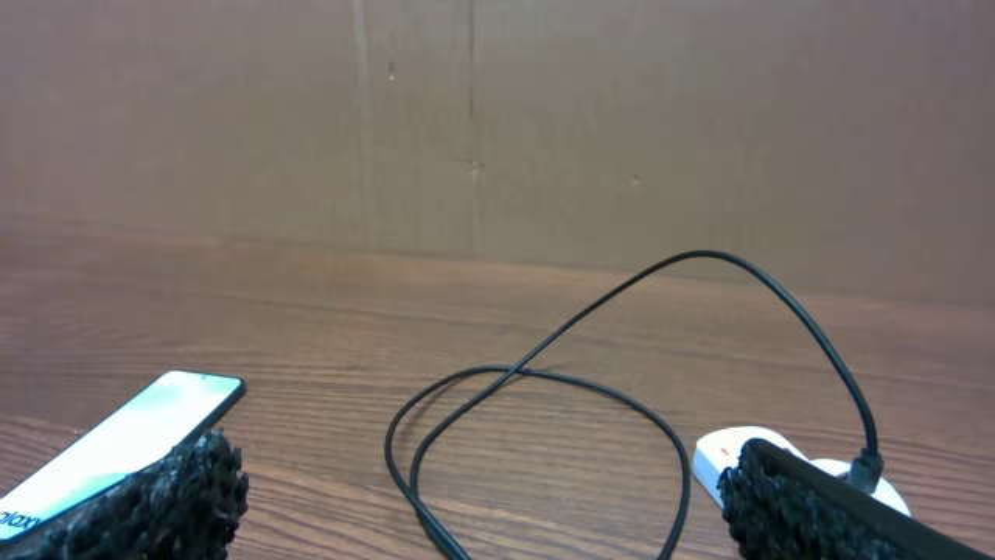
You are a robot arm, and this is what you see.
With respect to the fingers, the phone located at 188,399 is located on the left.
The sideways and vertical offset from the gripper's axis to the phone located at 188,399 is 237 mm left and 175 mm down.
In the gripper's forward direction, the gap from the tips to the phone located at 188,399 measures 240 mm.
